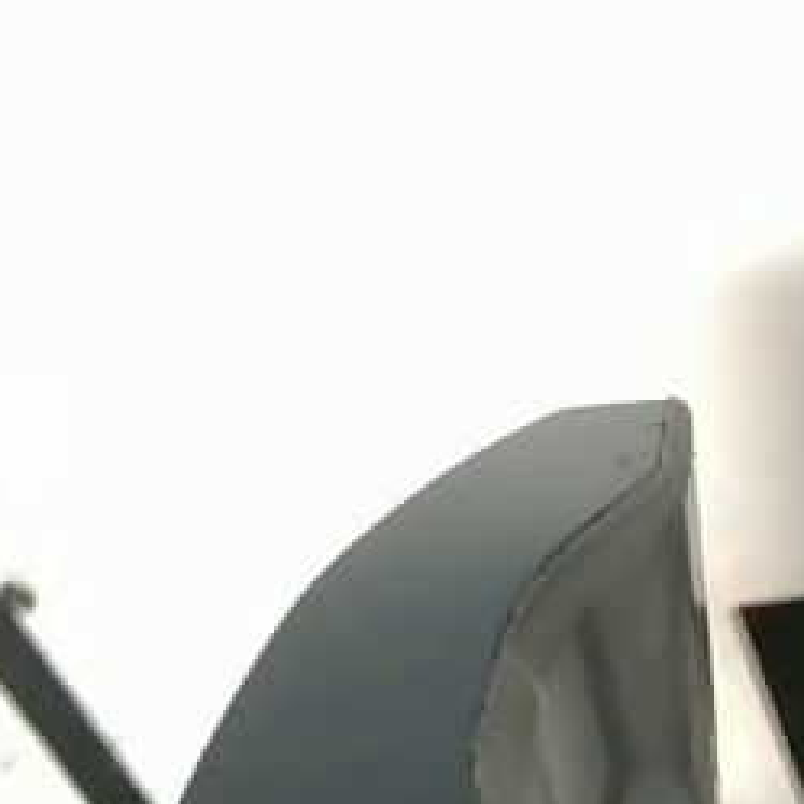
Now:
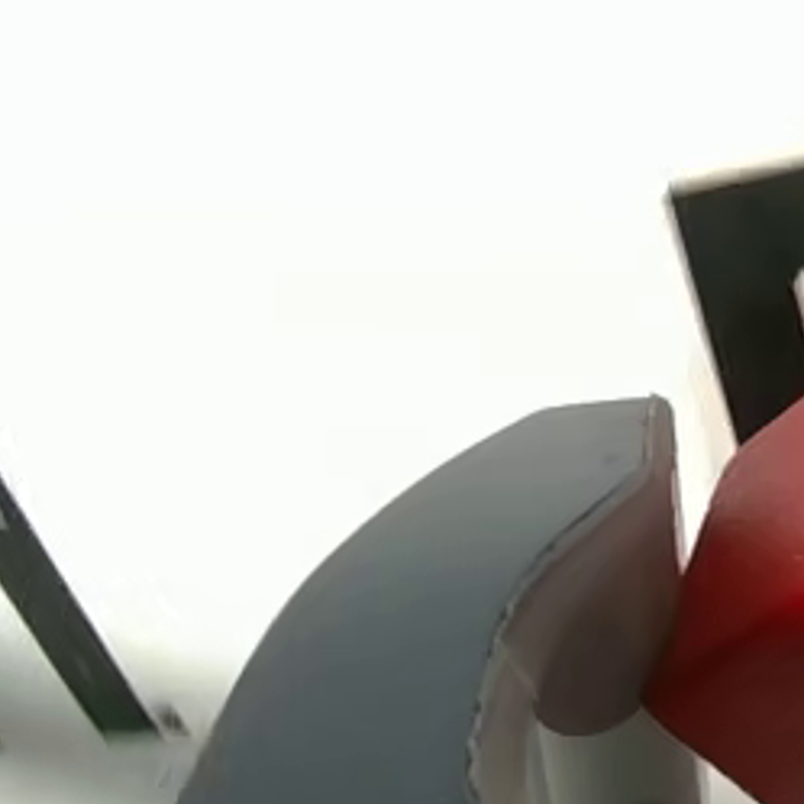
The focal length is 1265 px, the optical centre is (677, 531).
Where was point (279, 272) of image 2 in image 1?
hidden
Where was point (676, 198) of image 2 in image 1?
[743, 611]
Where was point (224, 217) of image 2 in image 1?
hidden
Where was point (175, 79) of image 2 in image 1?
[316, 517]
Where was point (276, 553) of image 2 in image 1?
out of view
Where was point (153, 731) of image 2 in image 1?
out of view
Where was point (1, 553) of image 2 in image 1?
out of view
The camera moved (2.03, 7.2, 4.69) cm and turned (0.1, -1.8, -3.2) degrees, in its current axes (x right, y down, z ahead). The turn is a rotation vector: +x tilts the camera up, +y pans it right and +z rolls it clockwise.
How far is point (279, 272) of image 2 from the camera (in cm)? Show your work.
Match in image 1: hidden, so can't triangulate
Depth by eye ≈ 23.4 cm
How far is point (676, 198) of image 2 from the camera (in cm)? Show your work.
Match in image 1: (743, 611)
Lens distortion: small
Without the rotation = (743, 611) rotated by (-0.1, 1.8, 3.2) degrees = (778, 618)
Disparity in y = 618 − 198 = 420 px
Pixels from centre = 618 − 531 = 87 px
Depth = (focal length × move down − pixels from centre × move ahead) ÷ disparity = (1265 × 7.2 − 87 × 4.69) ÷ 420 = (9108 − 408.03) ÷ 420 = 8699.97 ÷ 420 = 20.7 cm
